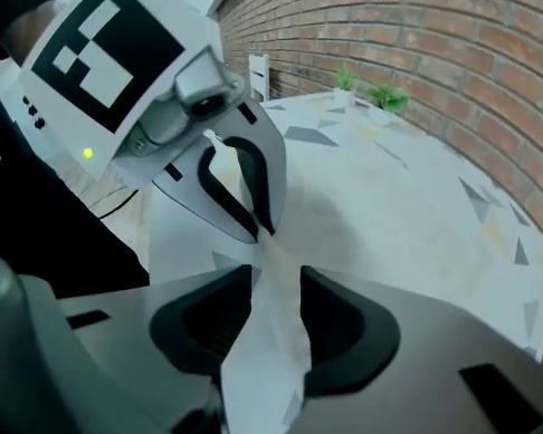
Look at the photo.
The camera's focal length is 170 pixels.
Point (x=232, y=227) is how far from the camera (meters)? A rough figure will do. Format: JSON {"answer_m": 0.14}
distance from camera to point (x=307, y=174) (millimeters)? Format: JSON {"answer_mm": 238}
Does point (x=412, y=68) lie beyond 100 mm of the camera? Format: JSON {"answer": true}
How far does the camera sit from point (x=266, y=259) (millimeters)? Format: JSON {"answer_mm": 171}
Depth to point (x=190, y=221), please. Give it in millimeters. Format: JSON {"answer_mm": 203}
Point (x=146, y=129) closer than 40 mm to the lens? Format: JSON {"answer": false}
